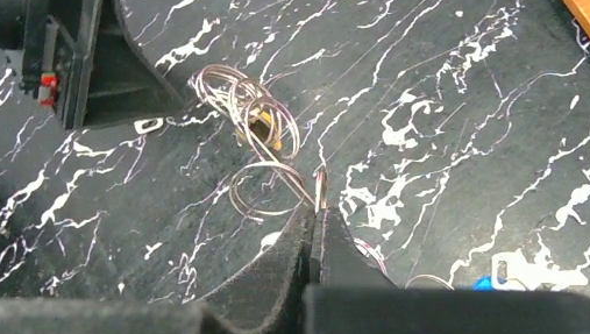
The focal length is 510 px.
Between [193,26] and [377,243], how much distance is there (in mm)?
244

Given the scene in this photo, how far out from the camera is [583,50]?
0.31 m

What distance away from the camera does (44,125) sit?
1.510 ft

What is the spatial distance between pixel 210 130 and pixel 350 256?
1.011ft

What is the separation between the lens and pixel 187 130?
1.328 ft

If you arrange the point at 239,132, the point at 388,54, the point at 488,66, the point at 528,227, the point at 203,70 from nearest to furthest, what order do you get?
1. the point at 528,227
2. the point at 488,66
3. the point at 388,54
4. the point at 239,132
5. the point at 203,70

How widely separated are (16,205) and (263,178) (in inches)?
8.78

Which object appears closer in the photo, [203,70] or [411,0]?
[411,0]

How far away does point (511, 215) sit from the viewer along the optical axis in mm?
300

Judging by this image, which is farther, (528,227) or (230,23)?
(230,23)

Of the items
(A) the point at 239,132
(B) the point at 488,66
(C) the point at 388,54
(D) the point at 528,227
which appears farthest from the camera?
(A) the point at 239,132

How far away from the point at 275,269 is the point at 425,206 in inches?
9.50

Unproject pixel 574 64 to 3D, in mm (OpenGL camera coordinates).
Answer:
(183, 67, -312)

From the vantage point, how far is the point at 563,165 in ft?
0.97

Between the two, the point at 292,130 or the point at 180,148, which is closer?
the point at 292,130

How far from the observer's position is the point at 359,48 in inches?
14.67

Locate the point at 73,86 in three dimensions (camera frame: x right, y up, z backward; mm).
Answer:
(-126, 46, -300)

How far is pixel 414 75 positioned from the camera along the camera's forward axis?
350mm

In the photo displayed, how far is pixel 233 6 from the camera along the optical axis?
426 mm

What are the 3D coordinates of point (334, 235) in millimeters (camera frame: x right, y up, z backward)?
(9, -16, -117)

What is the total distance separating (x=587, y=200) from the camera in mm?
287

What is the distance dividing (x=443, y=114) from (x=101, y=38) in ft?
0.72

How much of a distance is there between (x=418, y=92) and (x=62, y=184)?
29.7 cm
